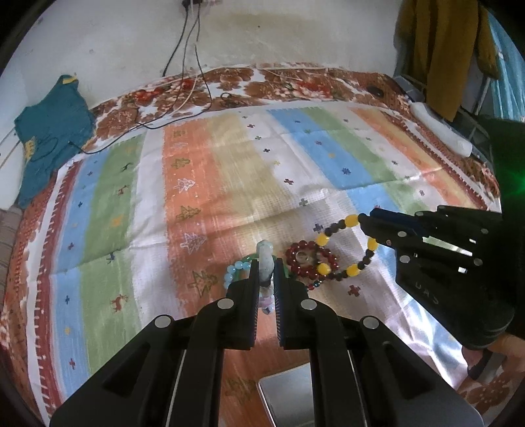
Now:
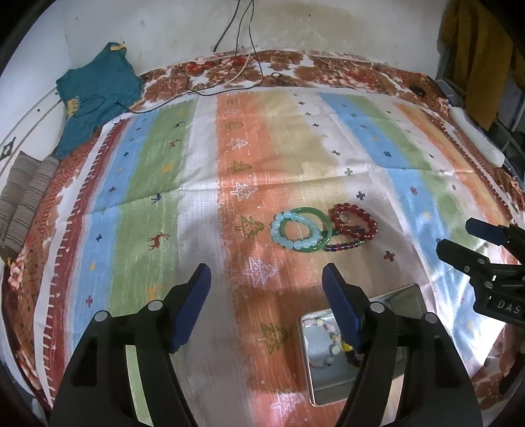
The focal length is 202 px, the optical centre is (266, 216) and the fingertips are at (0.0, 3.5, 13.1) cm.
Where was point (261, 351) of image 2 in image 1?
[233, 404]
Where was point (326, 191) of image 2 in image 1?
[280, 229]
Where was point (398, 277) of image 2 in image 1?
[366, 312]
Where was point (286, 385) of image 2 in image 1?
out of view
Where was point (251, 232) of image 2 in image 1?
[204, 288]
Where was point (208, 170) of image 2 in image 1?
[156, 220]
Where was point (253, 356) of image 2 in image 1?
[226, 409]
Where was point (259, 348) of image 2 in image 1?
[230, 402]
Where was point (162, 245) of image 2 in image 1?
[123, 308]
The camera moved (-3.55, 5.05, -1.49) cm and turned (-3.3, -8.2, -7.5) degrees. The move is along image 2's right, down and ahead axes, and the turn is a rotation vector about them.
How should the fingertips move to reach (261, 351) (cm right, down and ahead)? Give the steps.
Match in image 1: (233, 404)
Lens distortion: too large to triangulate
Depth by eye ≈ 18.5 cm
Right of the camera ≈ -0.6 cm
Down from the camera ≈ 14.7 cm
Offset = (right, down, depth) - fingertips = (-0.6, 14.7, 18.5) - (0.0, 3.5, 13.1) = (-0.6, 11.2, 5.4) cm
Between the fingers? no
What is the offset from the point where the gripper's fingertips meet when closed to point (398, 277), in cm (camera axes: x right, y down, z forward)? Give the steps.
Match in image 1: (366, 312)
Lens distortion: too large to triangulate
Depth by eye ≈ 23.0 cm
Right of the camera ≈ 18.5 cm
Down from the camera ≈ 8.6 cm
Offset = (right, down, depth) - fingertips = (18.5, 8.6, 23.0) - (0.0, 3.5, 13.1) = (18.5, 5.1, 9.9) cm
Between the fingers? no
